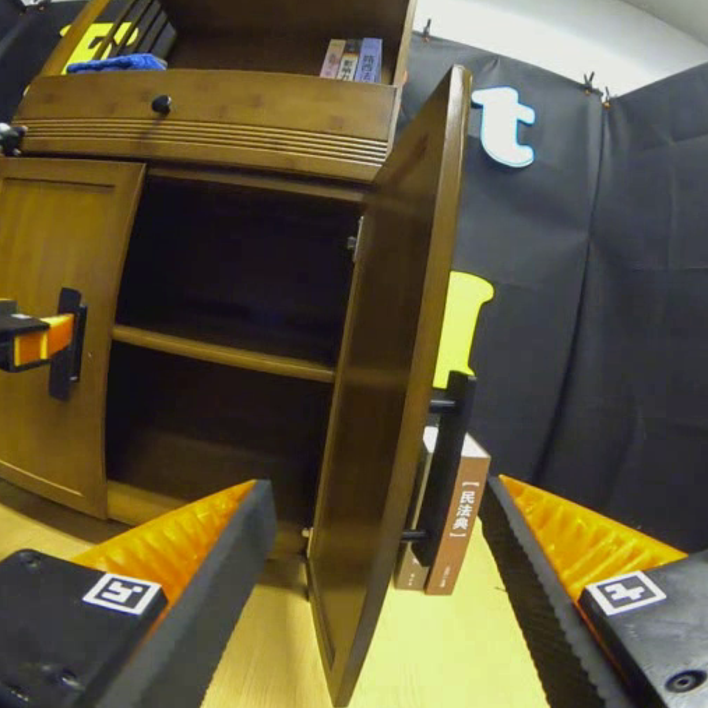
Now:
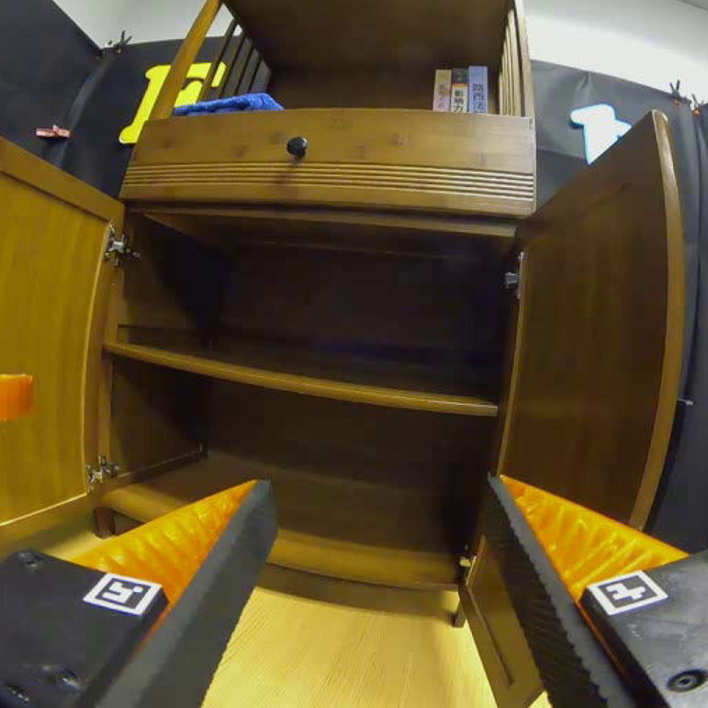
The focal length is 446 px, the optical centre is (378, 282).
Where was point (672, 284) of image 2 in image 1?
[442, 238]
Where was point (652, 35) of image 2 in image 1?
[579, 29]
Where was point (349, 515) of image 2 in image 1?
[209, 481]
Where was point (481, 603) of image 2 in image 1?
[320, 576]
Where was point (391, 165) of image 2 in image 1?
[249, 125]
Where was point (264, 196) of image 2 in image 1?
[127, 151]
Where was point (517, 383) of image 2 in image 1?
[347, 348]
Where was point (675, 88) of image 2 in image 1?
[588, 79]
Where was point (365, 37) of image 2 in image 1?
[269, 4]
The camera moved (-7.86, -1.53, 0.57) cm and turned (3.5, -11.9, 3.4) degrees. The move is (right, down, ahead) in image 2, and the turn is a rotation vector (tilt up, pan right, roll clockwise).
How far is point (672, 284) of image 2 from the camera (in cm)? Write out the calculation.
In image 1: (442, 238)
Lens distortion: too large to triangulate
Depth ≈ 19.5 cm
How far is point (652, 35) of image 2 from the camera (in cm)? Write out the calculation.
In image 1: (579, 29)
Lens distortion: too large to triangulate
Depth ≈ 143.3 cm
